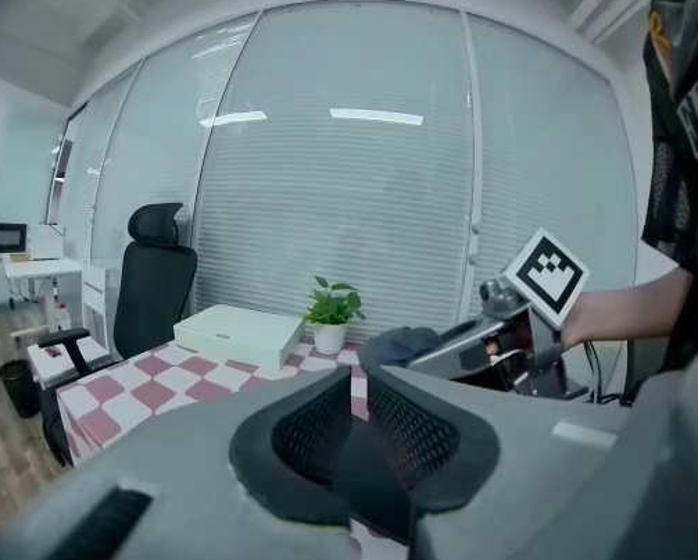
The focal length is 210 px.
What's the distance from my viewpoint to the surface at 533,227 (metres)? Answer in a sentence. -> In this image, the depth of the surface at 533,227 is roughly 0.61 metres.
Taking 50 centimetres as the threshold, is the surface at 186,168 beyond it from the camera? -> Yes
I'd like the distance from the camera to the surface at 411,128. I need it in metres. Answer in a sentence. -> The range from the camera to the surface at 411,128 is 0.64 metres.
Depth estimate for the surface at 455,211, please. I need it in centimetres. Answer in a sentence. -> The distance from the camera to the surface at 455,211 is 66 centimetres.
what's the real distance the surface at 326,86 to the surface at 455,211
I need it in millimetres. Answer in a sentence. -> In the real scene, the surface at 326,86 and the surface at 455,211 are separated by 717 millimetres, point to point.
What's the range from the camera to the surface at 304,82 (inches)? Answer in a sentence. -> The camera sees the surface at 304,82 at a depth of 26 inches.
